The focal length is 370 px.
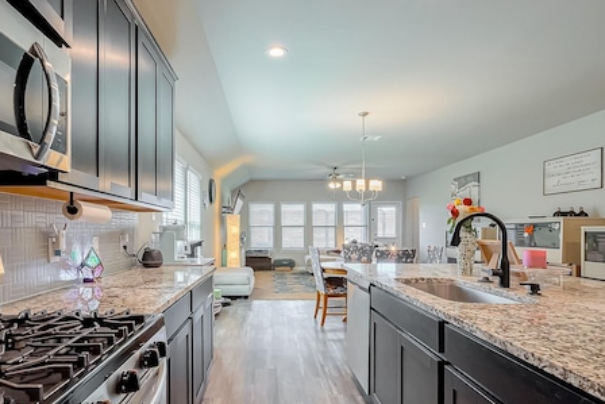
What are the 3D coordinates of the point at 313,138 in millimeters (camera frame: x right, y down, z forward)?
(156, -985, 6001)

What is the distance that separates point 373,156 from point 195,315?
608 centimetres

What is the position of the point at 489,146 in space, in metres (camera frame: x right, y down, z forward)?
(3.14, -0.91, 6.67)

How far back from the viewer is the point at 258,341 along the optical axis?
375cm

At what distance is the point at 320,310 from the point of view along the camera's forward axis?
5.24 m

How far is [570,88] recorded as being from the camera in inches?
156

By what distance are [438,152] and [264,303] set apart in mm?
4273

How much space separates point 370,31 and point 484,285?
189cm

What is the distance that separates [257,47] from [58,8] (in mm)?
1987

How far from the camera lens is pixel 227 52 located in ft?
9.91

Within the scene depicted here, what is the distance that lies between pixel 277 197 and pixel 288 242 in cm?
140

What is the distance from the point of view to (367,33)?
9.19ft

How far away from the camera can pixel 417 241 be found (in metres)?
10.7

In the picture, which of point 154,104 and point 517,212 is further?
point 517,212

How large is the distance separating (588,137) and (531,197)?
3.94 ft

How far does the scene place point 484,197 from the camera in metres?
7.20

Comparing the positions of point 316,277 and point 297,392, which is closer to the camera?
point 297,392

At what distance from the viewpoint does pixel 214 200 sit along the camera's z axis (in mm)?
7367

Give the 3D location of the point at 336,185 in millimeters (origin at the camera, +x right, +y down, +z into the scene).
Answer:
(664, -300, 7592)

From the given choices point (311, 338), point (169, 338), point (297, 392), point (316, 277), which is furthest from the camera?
point (316, 277)

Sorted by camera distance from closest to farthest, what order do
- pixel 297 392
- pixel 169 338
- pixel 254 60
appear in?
pixel 169 338 → pixel 297 392 → pixel 254 60

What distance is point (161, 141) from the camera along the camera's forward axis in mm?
2467
